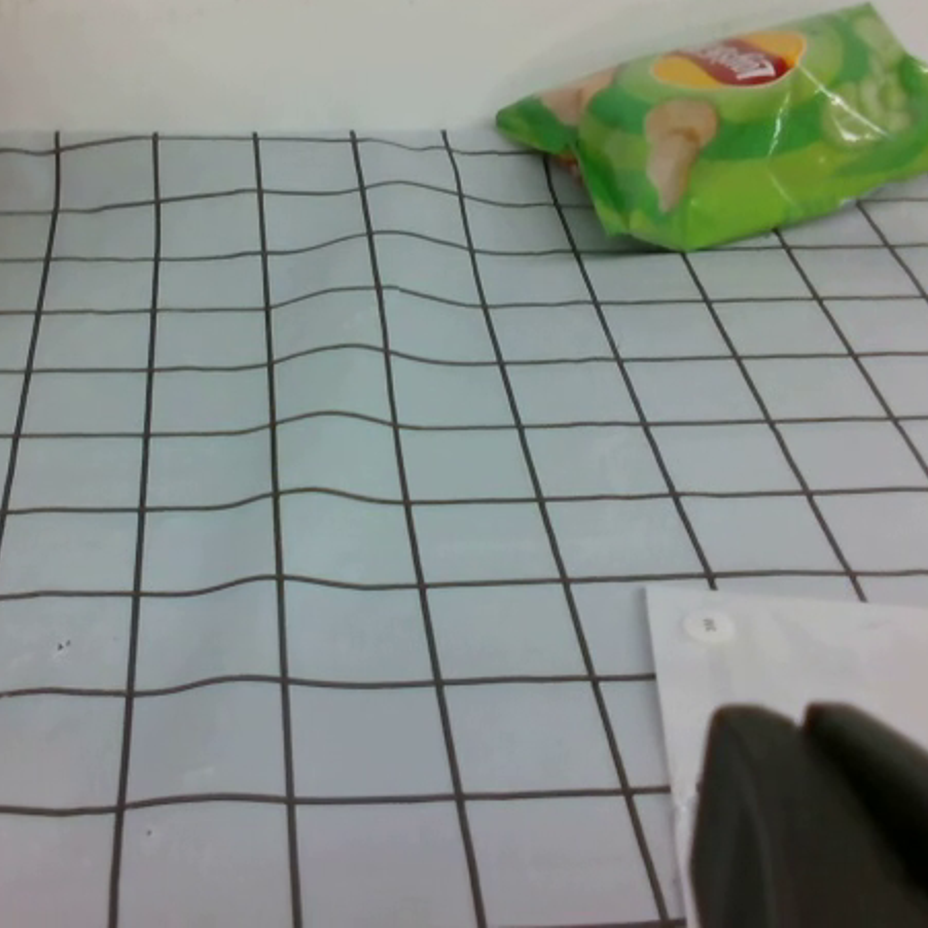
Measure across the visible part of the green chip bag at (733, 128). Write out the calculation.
Physical span ≈ 9.0 cm
Edge pixels: (712, 43), (759, 230)
Apparent span = √((759 − 712)² + (230 − 43)²) = 193 px
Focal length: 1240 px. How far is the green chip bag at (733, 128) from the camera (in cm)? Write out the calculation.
Depth = focal length × physical span ÷ apparent span = 1240 × 9.0 ÷ 193 = 57.8 cm
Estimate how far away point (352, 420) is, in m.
0.51
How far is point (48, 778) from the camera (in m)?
0.38
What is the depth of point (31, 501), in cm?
46.8
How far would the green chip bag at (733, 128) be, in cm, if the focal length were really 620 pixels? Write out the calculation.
Depth = focal length × physical span ÷ apparent span = 620 × 9.0 ÷ 193 = 28.9 cm
